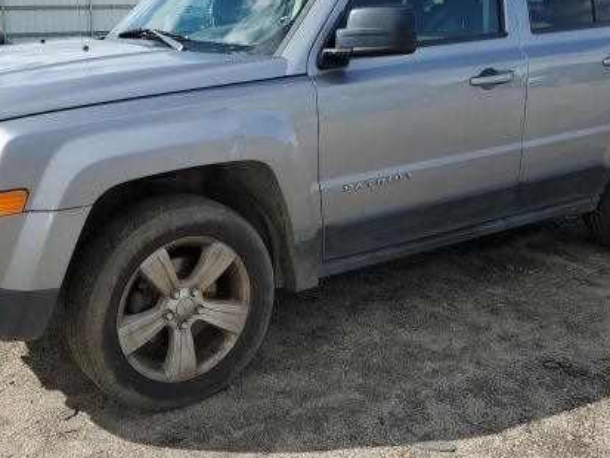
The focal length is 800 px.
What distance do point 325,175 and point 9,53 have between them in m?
1.60

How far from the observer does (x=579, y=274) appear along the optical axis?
4.85m

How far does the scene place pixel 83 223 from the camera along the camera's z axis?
111 inches

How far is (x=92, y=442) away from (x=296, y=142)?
1405mm

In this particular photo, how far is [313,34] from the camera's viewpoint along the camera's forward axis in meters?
3.38

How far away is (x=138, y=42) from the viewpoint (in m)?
3.84

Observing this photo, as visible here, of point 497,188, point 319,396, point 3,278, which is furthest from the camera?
point 497,188

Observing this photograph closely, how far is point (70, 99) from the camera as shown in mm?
2794

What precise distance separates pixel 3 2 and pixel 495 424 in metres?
19.6

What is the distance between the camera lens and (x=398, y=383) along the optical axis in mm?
3505

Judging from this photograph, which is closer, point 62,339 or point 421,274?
point 62,339

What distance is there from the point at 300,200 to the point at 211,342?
70 centimetres

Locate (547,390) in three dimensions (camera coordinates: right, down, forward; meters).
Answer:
(1.01, 0.67, 3.46)

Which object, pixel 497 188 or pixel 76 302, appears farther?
pixel 497 188

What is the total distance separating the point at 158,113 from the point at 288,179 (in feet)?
2.09

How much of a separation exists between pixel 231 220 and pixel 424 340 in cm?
127

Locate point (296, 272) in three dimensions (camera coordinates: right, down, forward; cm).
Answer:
(-4, 19, 349)

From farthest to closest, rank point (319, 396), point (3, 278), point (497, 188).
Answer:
point (497, 188) → point (319, 396) → point (3, 278)

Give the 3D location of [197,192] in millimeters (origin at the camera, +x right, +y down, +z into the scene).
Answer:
(-459, -154, 3404)

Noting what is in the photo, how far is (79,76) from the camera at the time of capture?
2972 mm

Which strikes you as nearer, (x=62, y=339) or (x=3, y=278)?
(x=3, y=278)

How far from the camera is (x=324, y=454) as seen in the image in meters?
2.98

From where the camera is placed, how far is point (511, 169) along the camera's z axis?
418cm
